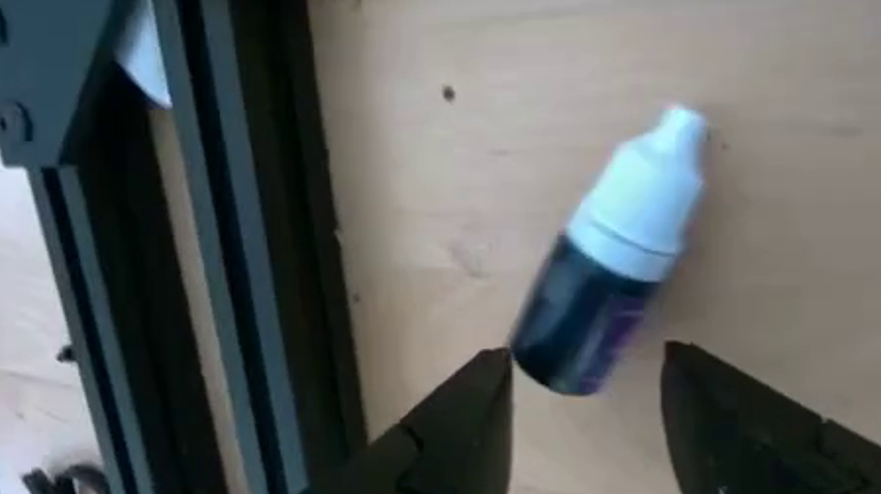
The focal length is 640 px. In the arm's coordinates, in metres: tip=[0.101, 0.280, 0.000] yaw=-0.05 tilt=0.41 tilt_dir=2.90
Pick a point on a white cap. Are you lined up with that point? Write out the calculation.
White cap: at (628, 222)
Going straight down, the gripper lands at: (582, 360)
Error right in the image: about 0.009 m
Error up in the image: about 0.026 m
Image right, in the arm's axes = (cos(yaw), sin(yaw)) = (cos(-0.05), sin(-0.05)) = (0.999, -0.050)
Image up, in the arm's axes = (-sin(yaw), cos(yaw)) = (0.050, 0.999)
Move = error right * image right + error up * image up = 0.009 * (0.999, -0.050) + 0.026 * (0.050, 0.999) = (0.010, 0.026) m
New position = tip + move = (0.101, 0.280) + (0.010, 0.026) = (0.111, 0.306) m
Length of the move = sqrt(0.010^2 + 0.026^2) = 0.028 m
Lined up (within 0.02 m)? 0.028 >= 0.02, so no
